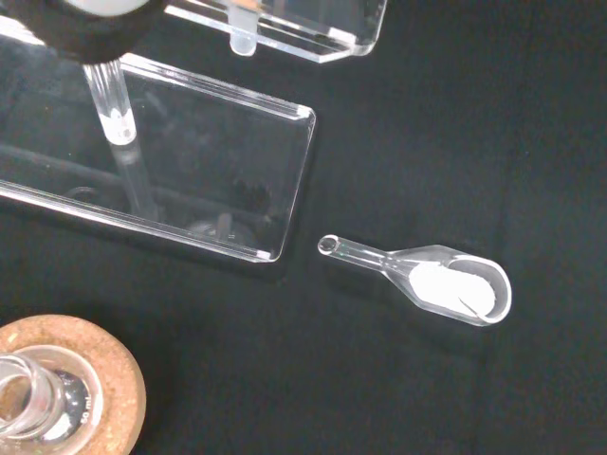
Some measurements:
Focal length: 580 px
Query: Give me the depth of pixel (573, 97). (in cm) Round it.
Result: approximately 37 centimetres
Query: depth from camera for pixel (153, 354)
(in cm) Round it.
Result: approximately 28 centimetres
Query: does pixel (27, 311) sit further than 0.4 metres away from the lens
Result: no
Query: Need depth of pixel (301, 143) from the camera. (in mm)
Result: approximately 331 millimetres
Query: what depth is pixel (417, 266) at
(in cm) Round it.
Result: approximately 31 centimetres
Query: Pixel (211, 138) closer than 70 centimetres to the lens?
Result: yes
